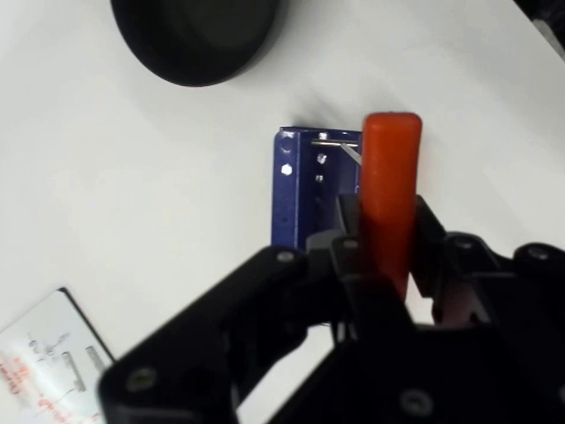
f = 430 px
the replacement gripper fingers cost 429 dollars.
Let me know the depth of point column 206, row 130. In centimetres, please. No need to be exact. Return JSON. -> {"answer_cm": 44}
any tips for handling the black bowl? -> grip it gently by the rim and keep it level so it doesn't tip over.
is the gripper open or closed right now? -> it's closed around something it's holding.
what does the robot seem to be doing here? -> it seems to be moving an orange-red object over a blue metal rack, maybe to place it there or after lifting it out.
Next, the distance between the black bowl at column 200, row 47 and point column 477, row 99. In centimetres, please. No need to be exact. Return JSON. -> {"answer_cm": 25}
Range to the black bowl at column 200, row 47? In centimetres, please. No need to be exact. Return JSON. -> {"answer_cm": 40}
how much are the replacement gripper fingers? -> 429 dollars
